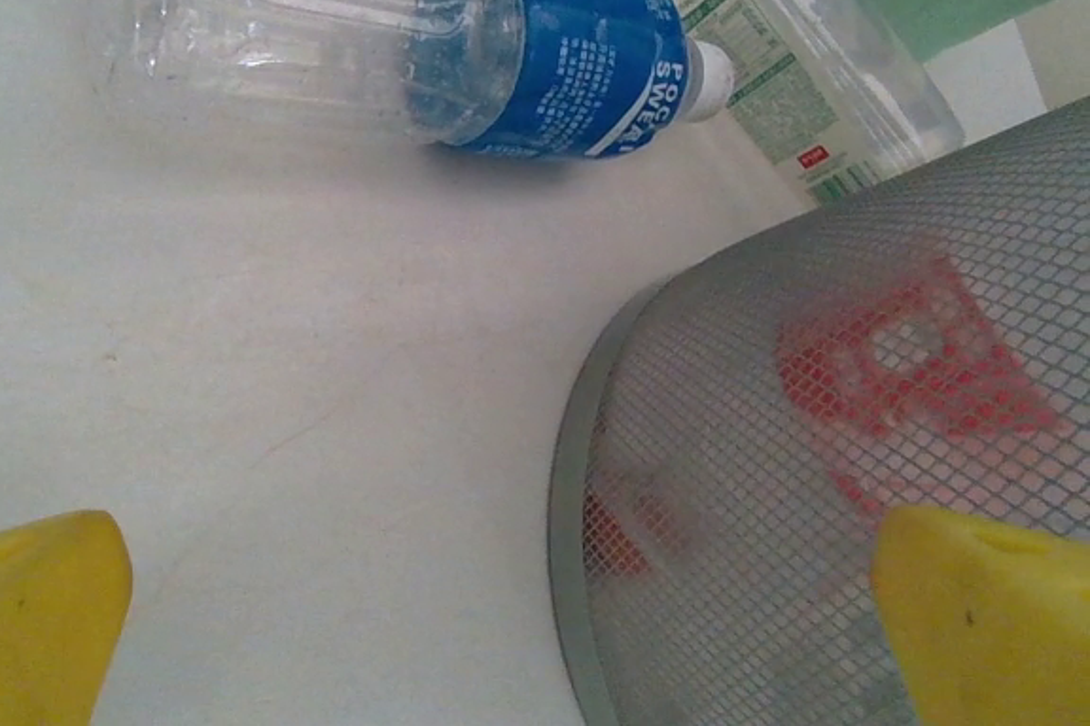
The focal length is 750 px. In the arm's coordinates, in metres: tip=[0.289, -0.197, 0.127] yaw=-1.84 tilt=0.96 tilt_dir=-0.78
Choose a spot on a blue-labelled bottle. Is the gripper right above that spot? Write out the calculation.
Blue-labelled bottle: at (409, 36)
Where the gripper would land: (241, 546)
Gap right in the image ≈ 0.011 m
Gap up in the image ≈ 0.114 m
Image right, in the arm's axes = (cos(yaw), sin(yaw)) = (cos(-1.84), sin(-1.84)) = (-0.266, -0.964)
Image up, in the arm's axes = (-sin(yaw), cos(yaw)) = (0.964, -0.266)
Move = gap right × image right + gap up × image up = 0.011 × (-0.266, -0.964) + 0.114 × (0.964, -0.266) = (0.107, -0.041) m
New position = tip + move = (0.289, -0.197) + (0.107, -0.041) = (0.396, -0.238) m
Distance to move = √(0.107² + (-0.041)²) = 0.115 m
Lined up (within 0.02 m)? 0.115 ≥ 0.02, so no
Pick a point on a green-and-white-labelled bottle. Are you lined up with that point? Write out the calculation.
Green-and-white-labelled bottle: at (801, 87)
Where the gripper would land: (241, 546)
Gap right in the image ≈ 0.184 m
Gap up in the image ≈ 0.166 m
Image right, in the arm's axes = (cos(yaw), sin(yaw)) = (cos(-1.84), sin(-1.84)) = (-0.266, -0.964)
Image up, in the arm's axes = (-sin(yaw), cos(yaw)) = (0.964, -0.266)
Move = gap right × image right + gap up × image up = 0.184 × (-0.266, -0.964) + 0.166 × (0.964, -0.266) = (0.111, -0.222) m
New position = tip + move = (0.289, -0.197) + (0.111, -0.222) = (0.400, -0.419) m
Distance to move = √(0.111² + (-0.222)²) = 0.248 m
Lined up (within 0.02 m)? 0.248 ≥ 0.02, so no
